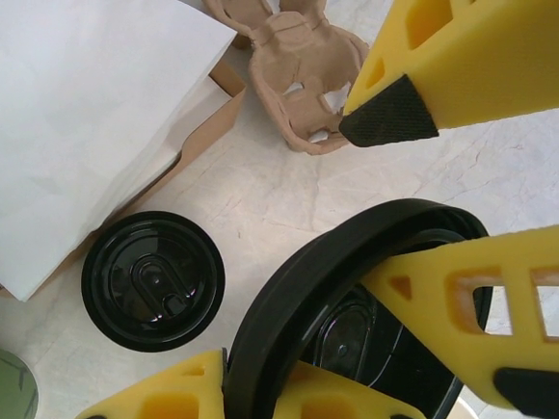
Question: Of the left or right border of the picture, which does the lid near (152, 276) sit away from?
Answer: right

Question: If the green cup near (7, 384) and the lid are sorted by x with reverse=True, which ends up last, the lid or the green cup?
Answer: the green cup

Question: Suppose the photo fades out column by column, beginning on the left. Is the green cup gone before the middle of the picture?
Answer: yes

